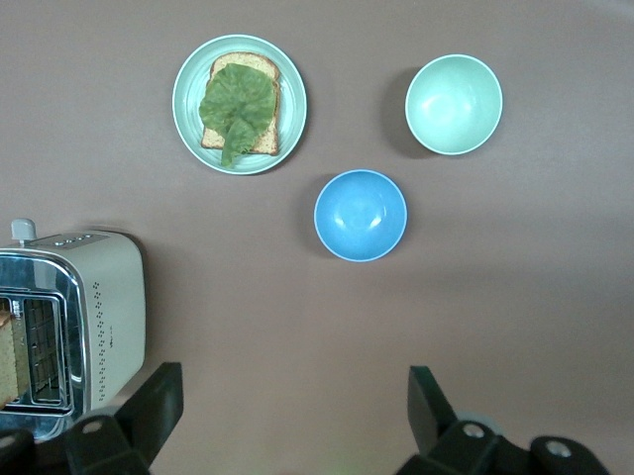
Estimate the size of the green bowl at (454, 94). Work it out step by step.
Real size ~ 13.8 cm
Edges: (453, 54), (453, 154)
Size in the image = 154 - 54 = 100 px
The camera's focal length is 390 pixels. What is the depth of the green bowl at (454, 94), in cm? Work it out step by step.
Distance = focal length * real size / size in the image = 390 * 13.8 / 100 = 53.8 cm
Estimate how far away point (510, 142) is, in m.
0.593
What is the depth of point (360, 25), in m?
0.568
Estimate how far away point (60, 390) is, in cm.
48.8
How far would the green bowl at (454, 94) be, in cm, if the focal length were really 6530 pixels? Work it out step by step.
Distance = focal length * real size / size in the image = 6530 * 13.8 / 100 = 901.1 cm
